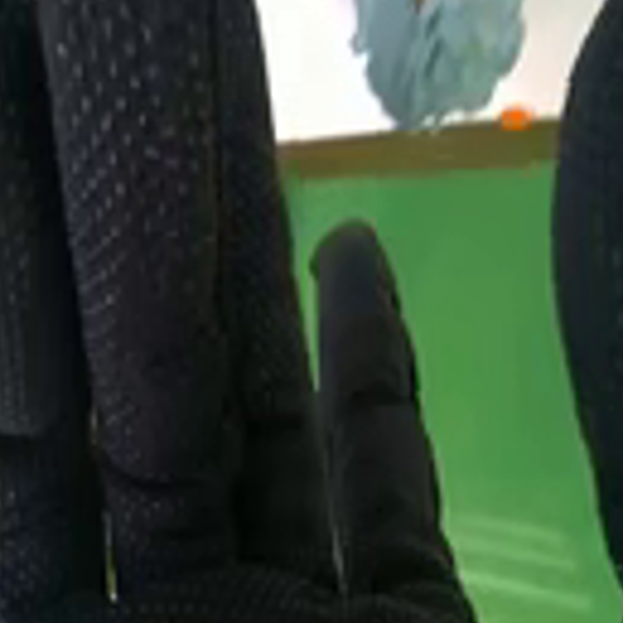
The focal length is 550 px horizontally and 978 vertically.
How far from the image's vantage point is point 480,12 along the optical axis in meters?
0.143

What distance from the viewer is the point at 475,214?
3.799 feet

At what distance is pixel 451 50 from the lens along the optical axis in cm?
14.5

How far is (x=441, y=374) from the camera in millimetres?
1151

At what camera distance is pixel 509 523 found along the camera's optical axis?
1.095 metres

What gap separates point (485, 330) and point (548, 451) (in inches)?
6.50

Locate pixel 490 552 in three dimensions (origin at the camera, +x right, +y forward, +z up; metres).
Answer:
(0.332, 1.100, -0.258)

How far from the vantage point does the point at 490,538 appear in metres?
1.102

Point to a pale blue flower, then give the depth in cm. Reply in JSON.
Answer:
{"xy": [437, 45], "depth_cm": 14.4}

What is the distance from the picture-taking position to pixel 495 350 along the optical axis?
1.127m

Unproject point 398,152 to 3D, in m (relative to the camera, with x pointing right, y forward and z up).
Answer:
(0.042, 0.282, 0.045)

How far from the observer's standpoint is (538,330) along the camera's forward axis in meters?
1.110
